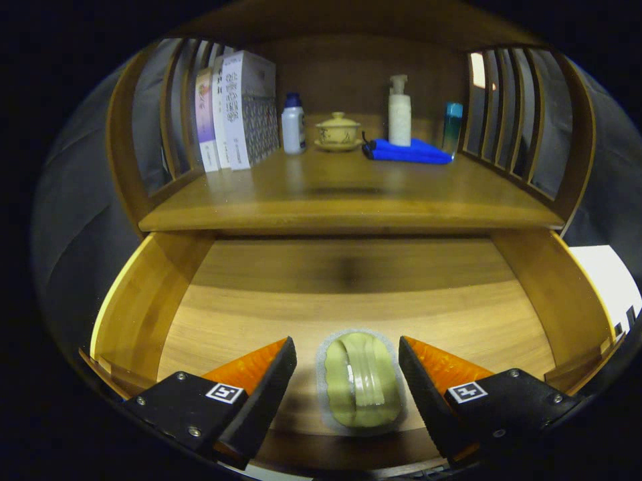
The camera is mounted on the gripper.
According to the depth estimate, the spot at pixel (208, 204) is 21 cm from the camera.
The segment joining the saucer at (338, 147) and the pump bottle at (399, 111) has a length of 14 cm.
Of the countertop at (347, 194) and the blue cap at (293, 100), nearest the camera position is the countertop.
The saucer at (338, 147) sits 34 cm from the camera.
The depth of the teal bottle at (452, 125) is 31 cm.
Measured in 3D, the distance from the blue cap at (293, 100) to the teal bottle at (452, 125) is 30 cm.
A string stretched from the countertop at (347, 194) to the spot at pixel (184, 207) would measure 18 cm.
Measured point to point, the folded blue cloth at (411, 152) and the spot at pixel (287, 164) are 19 cm apart.
